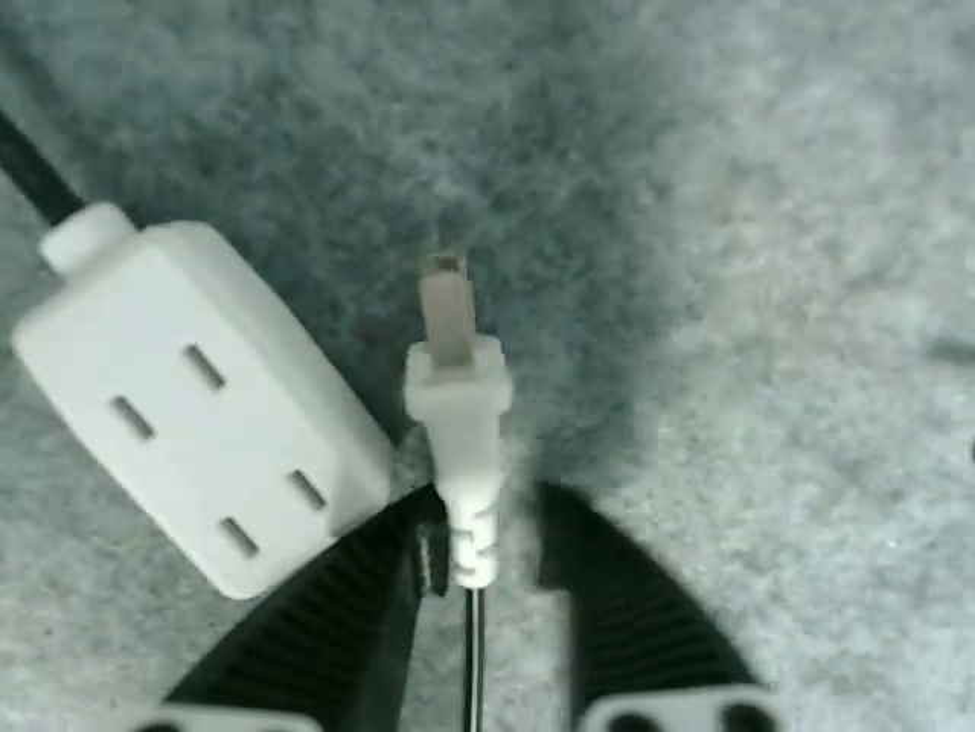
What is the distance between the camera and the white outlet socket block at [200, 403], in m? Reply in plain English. The white outlet socket block at [200, 403] has a depth from the camera of 0.091 m.
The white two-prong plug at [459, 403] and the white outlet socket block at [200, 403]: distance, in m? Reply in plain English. distance from the white two-prong plug at [459, 403] to the white outlet socket block at [200, 403] is roughly 0.035 m
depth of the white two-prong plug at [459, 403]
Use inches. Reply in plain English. The z-distance from the camera to the white two-prong plug at [459, 403] is 3.4 in.
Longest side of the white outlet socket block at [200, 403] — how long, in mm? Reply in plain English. A ruler laid along the white outlet socket block at [200, 403] would read about 56 mm.
